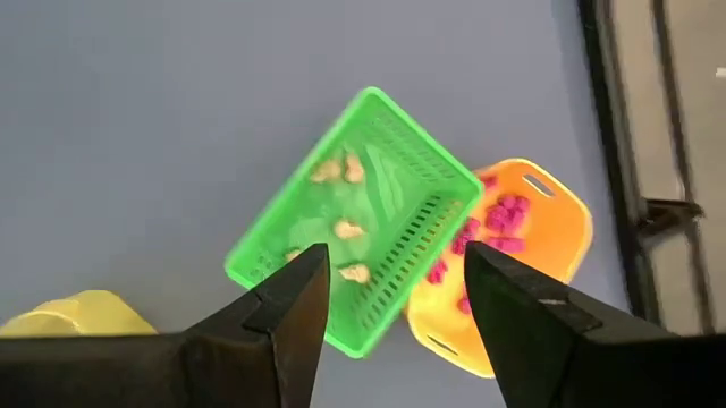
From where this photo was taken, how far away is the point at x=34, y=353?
roughly 3.6 centimetres

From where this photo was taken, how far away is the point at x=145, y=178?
roughly 25.9 centimetres

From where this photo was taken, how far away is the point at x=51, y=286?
roughly 25.0 centimetres

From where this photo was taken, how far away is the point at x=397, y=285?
roughly 26.7 centimetres

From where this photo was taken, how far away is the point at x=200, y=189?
roughly 26.9 centimetres

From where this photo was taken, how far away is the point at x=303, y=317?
roughly 7.5 centimetres

